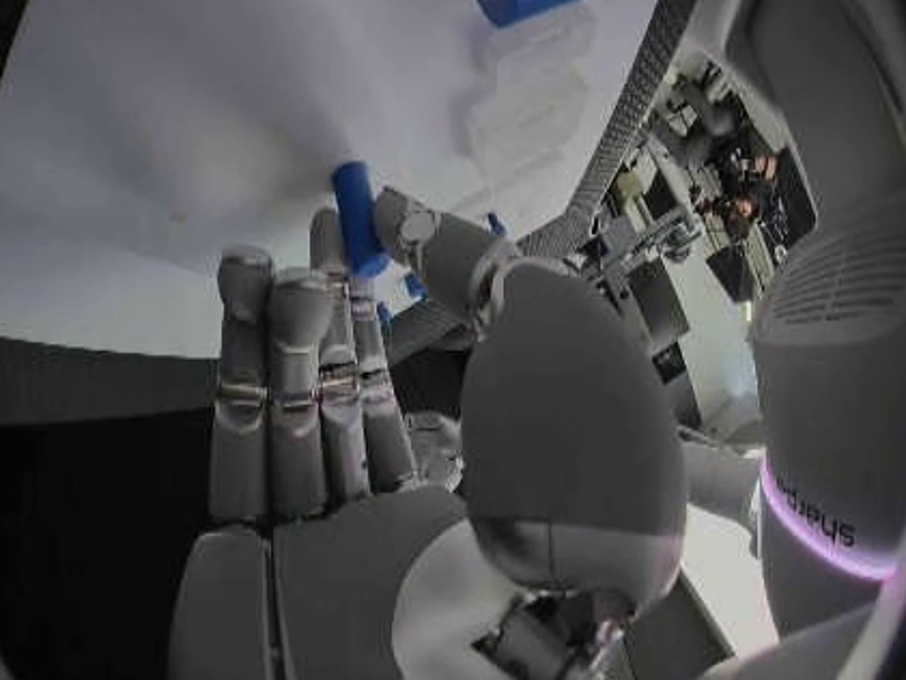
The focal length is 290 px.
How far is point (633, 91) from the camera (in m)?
0.166
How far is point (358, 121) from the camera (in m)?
0.105
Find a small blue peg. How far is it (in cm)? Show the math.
Position in the image: (354, 211)
Edges: (346, 165), (372, 276)
Size in pixels = √((372 − 346)² + (276 − 165)²) = 114 px
True size ≈ 4.1 cm
Distance from the camera = focal length × true size / size in pixels = 290 × 4.1 / 114 = 10.4 cm
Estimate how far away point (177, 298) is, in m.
0.130
